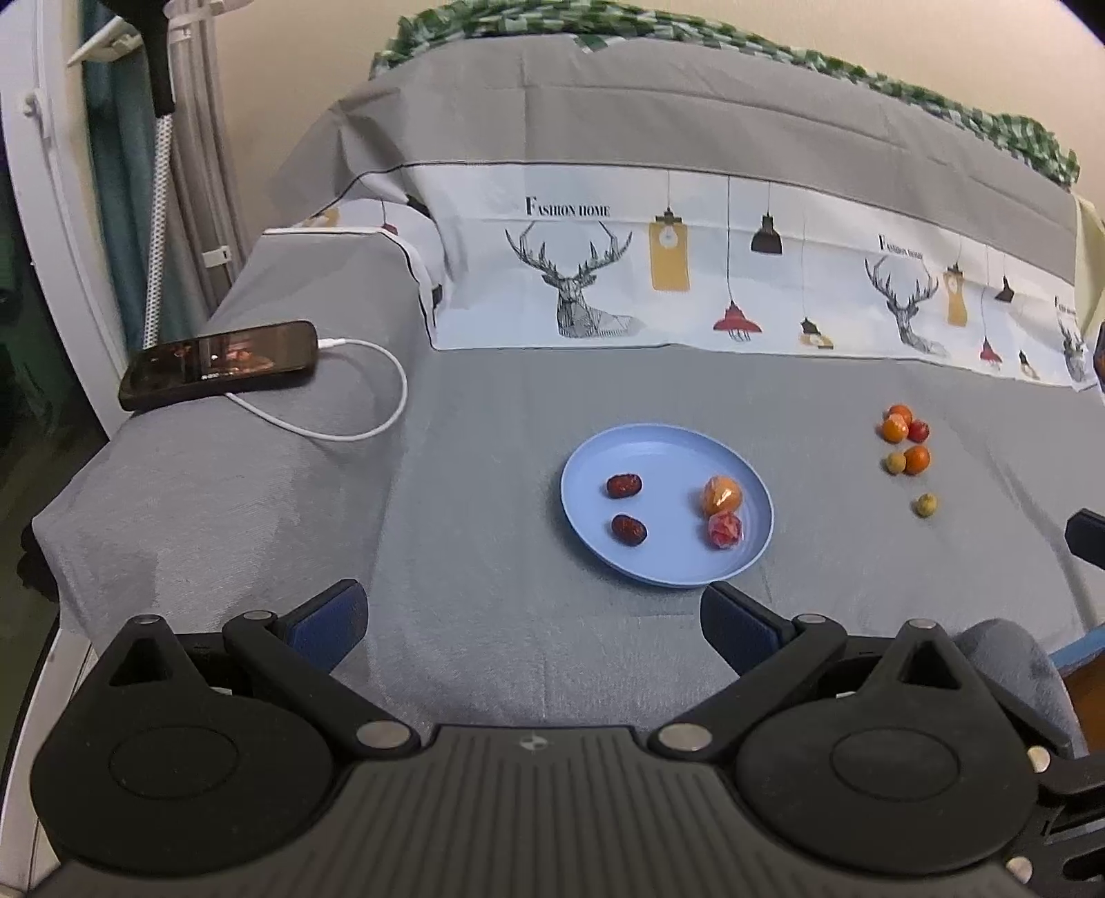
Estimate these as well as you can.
Taking the orange fruit at [918, 459] as reference, the phone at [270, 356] appears on the left side in the photo.
the depth move for the blue plate at [673, 459] to reach the phone, relative to the camera, is closer
With the phone as the reference, the date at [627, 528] lies to the right in the picture.
Taking the blue plate at [673, 459] as reference, the phone appears on the left side in the photo.
Sliding the phone over to the date would move it in the image in this vertical direction: down.
